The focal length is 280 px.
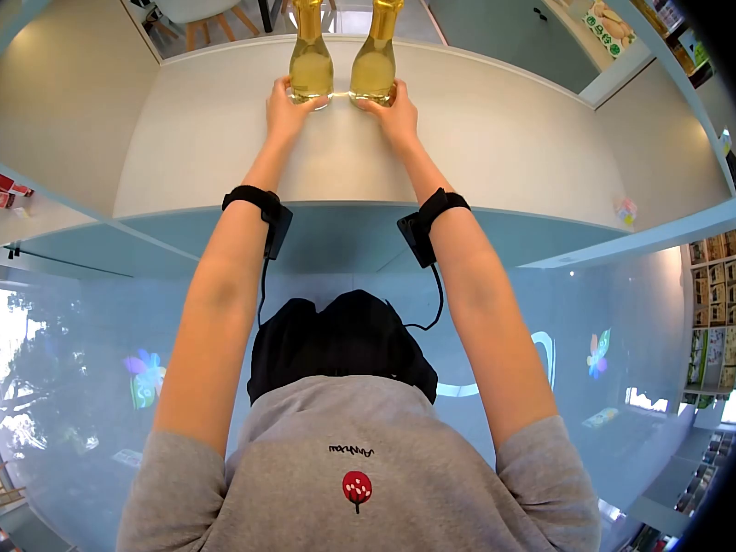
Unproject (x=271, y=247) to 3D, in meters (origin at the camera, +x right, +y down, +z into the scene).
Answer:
(-0.117, -0.036, 0.332)

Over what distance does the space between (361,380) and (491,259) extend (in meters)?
0.20

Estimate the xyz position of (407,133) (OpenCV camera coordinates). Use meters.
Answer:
(0.058, -0.193, 0.348)

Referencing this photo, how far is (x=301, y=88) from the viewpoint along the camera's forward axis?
34.6 centimetres

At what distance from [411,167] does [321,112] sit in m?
0.20

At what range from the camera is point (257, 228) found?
0.887 feet

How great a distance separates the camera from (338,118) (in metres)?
0.41

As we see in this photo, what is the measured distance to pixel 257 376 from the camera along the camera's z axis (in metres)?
0.40

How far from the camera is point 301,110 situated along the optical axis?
33.8cm

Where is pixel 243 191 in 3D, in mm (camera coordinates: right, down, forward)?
(-131, -91, 272)

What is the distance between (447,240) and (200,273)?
24.0 cm

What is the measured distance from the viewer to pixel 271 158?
0.30 metres

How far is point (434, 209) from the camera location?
295 mm

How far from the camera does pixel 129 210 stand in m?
0.35

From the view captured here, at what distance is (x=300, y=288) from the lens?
117.3 cm
